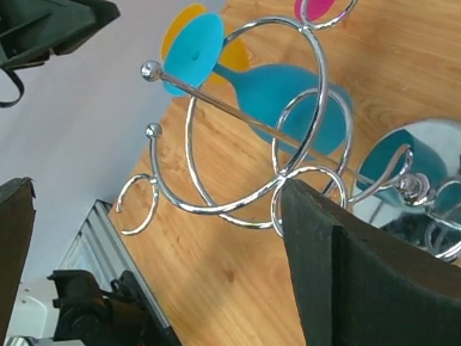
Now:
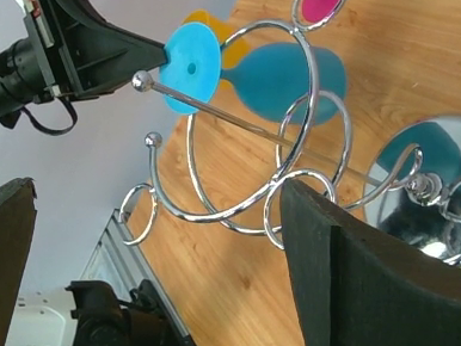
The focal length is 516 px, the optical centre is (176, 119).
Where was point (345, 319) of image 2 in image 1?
on the gripper
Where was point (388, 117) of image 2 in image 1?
[377, 118]
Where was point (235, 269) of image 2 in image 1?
[219, 262]
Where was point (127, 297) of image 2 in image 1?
[107, 287]
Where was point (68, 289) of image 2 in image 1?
[50, 278]
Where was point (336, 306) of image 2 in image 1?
on the gripper
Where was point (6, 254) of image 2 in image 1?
on the gripper
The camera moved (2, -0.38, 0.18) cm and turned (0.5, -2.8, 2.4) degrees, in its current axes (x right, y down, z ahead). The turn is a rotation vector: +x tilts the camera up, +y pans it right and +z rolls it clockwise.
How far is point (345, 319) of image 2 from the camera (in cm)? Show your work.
Match in image 1: it moves with the camera, so can't triangulate
Depth ≈ 9.1 cm
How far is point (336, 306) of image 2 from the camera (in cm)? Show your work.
Match in image 1: it moves with the camera, so can't triangulate
Depth ≈ 9.6 cm
